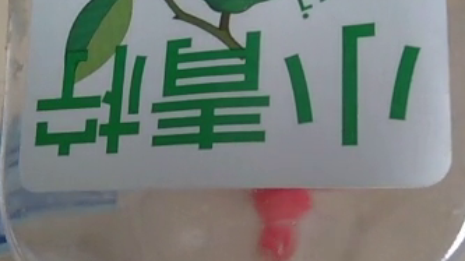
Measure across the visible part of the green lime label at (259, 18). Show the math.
True size: about 5.2 cm
Edges: (31, 18), (446, 18)
Apparent size = 446 - 31 = 415 px
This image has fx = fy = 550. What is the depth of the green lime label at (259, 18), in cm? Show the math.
Distance = focal length * true size / apparent size = 550 * 5.2 / 415 = 6.9 cm
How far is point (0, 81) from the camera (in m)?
0.273
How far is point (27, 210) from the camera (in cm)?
7.1
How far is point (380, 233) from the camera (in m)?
0.062
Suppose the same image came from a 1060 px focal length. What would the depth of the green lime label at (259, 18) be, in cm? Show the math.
Distance = focal length * true size / apparent size = 1060 * 5.2 / 415 = 13.3 cm
